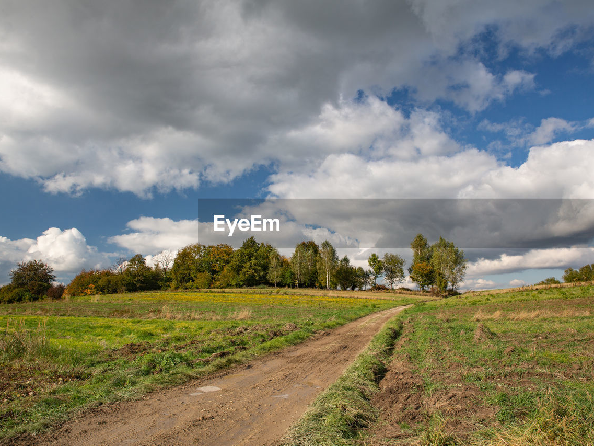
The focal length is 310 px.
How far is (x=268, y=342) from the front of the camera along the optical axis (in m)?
14.8

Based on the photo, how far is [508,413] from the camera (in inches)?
222

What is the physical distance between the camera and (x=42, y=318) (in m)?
27.3

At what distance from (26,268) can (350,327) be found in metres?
84.3

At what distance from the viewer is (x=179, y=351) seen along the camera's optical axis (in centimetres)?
1293

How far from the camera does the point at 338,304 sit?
4734cm

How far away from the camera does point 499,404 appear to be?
617 cm

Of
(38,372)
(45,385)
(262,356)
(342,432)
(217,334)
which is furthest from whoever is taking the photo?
(217,334)

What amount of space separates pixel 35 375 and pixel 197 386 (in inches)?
212

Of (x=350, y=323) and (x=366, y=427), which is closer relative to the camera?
(x=366, y=427)

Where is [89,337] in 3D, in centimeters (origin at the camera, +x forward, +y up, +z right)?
(1689, -622, -1118)

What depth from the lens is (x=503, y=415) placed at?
5624 mm

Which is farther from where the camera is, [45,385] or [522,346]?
[522,346]

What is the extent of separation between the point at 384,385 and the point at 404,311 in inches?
1127

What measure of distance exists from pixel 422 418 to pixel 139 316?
3085cm

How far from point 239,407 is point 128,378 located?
14.2ft

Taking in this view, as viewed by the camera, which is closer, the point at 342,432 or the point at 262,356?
the point at 342,432

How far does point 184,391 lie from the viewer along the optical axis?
847cm

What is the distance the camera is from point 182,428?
6.09 metres

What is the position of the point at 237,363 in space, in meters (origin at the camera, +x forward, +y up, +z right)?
(11.61, -5.24, -2.21)

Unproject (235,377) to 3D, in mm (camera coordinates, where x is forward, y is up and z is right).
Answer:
(9798, -4881, -1929)

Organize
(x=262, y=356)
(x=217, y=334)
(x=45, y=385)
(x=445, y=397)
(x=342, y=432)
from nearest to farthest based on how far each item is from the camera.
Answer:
(x=342, y=432) < (x=445, y=397) < (x=45, y=385) < (x=262, y=356) < (x=217, y=334)

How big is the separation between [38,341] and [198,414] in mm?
9443
